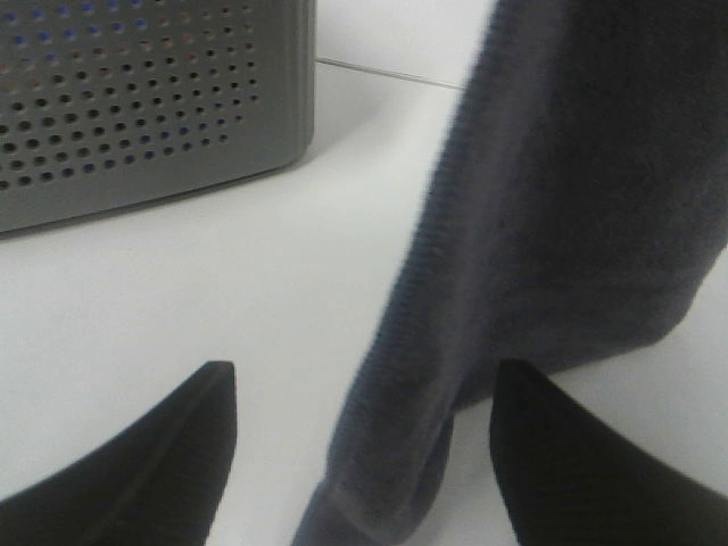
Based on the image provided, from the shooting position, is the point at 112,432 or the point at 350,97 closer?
the point at 112,432

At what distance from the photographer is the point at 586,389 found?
0.26 metres

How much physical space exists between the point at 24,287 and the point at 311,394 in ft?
0.55

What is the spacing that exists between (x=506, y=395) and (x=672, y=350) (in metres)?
0.20

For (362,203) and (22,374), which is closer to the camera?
(22,374)

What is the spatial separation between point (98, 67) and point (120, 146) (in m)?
0.05

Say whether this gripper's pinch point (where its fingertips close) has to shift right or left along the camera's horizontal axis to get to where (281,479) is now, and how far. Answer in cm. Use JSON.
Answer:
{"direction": "left", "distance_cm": 3.3}

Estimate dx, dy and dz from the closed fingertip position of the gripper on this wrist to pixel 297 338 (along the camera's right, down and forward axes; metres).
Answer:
(-0.033, 0.010, 0.156)

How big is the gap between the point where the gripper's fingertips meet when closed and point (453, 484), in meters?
0.12

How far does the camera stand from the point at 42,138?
0.928 feet

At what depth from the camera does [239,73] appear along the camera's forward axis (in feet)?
1.02

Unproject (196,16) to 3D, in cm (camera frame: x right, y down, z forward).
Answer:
(-8.1, -11.5, 27.8)

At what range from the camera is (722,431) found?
9.50 inches

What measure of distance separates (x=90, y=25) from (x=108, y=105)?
4.1cm

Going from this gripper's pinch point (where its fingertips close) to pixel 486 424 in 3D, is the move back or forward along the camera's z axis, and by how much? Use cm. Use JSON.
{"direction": "forward", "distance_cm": 12.4}

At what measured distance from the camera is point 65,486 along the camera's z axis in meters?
0.07

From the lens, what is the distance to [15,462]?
22.9 cm

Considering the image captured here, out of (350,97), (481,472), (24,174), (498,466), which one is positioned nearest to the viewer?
(498,466)

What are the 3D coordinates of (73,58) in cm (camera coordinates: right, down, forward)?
(-13.4, -9.0, 26.5)

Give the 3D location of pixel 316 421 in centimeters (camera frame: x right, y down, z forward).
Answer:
(-2.0, 7.2, 24.4)

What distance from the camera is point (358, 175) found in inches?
14.87

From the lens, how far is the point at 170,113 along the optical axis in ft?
1.01

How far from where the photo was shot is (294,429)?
0.24 m

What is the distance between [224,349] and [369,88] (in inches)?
11.01

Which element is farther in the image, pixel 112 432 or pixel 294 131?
pixel 294 131

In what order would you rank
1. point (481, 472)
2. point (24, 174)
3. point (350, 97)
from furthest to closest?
1. point (350, 97)
2. point (24, 174)
3. point (481, 472)

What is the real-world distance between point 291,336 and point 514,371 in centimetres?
18.0
